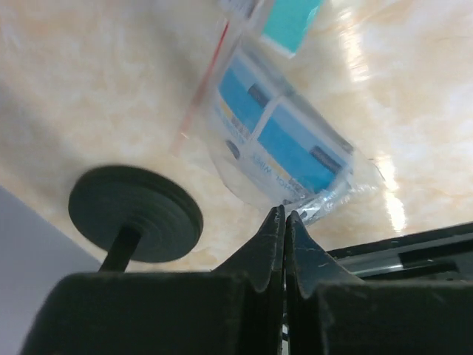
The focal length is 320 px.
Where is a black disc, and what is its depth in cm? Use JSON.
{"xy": [123, 196], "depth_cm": 24.6}
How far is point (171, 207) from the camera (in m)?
0.251
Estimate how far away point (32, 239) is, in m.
0.296
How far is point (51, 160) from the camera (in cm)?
24.3
